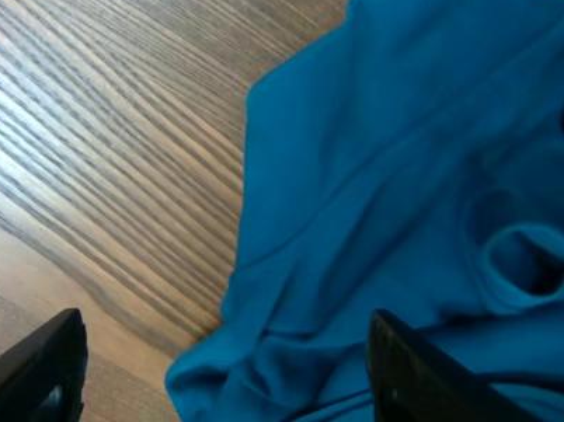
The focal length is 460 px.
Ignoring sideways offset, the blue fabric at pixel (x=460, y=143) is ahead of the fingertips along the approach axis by 11.4 centimetres.
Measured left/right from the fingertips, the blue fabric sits 10.2 centimetres to the right.
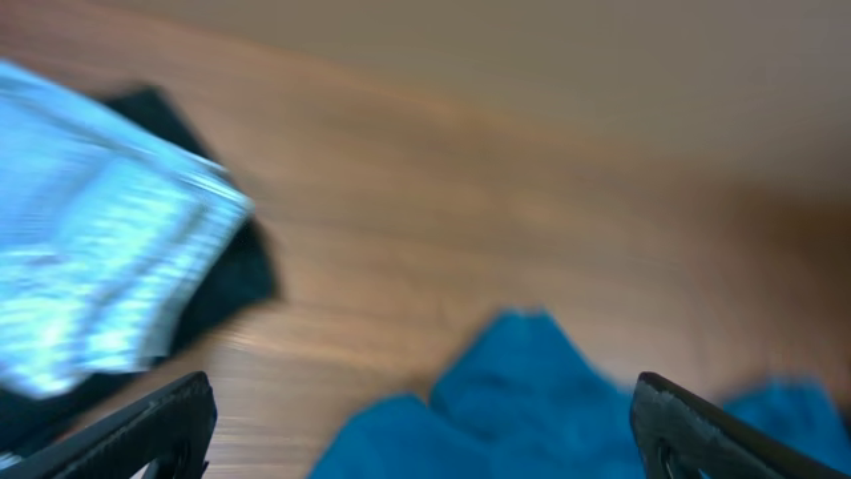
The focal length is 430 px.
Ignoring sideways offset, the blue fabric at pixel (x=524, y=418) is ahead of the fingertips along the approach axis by 23.6 centimetres.
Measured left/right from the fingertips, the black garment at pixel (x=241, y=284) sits 16.1 centimetres to the left.
